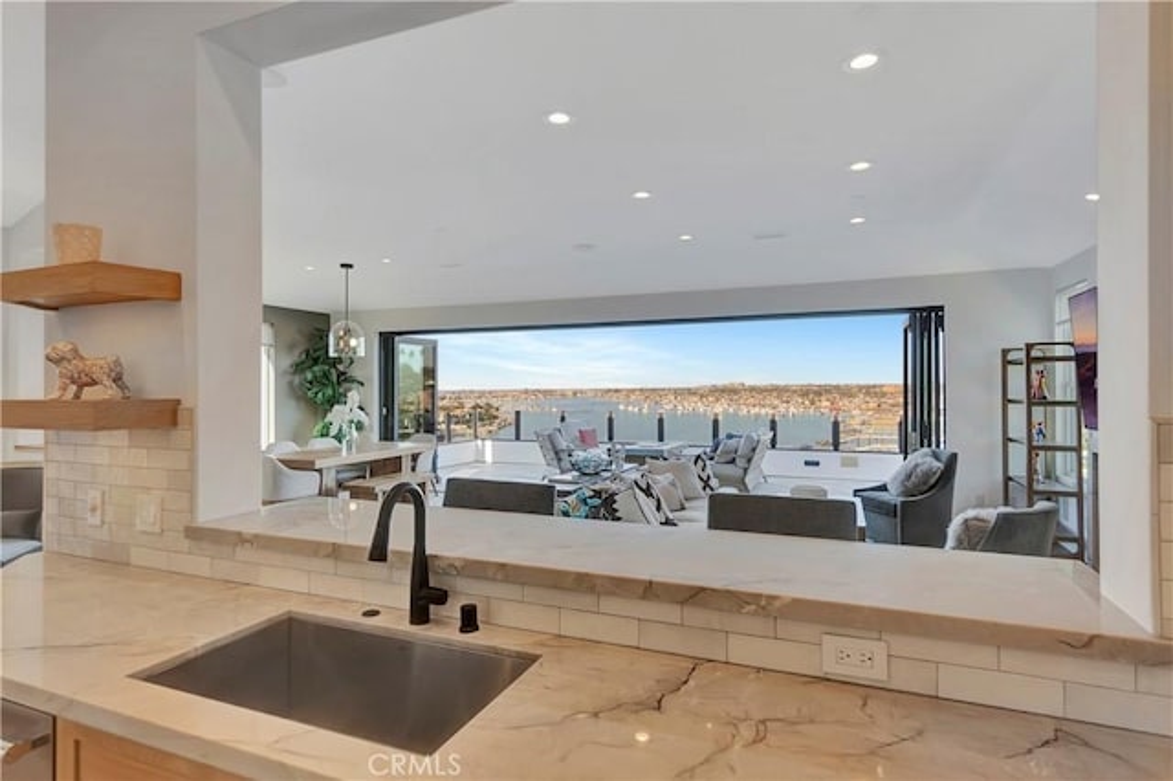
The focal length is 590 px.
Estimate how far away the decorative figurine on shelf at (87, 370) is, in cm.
163.6
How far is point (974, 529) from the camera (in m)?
2.73
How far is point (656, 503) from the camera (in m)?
3.51
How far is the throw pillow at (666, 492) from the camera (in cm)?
476.6
